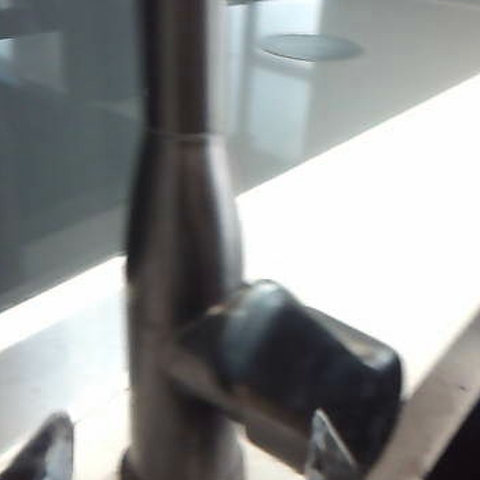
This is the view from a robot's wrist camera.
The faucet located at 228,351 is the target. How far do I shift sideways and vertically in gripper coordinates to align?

2 mm to the right, 49 mm down

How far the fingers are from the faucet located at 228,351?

86 mm

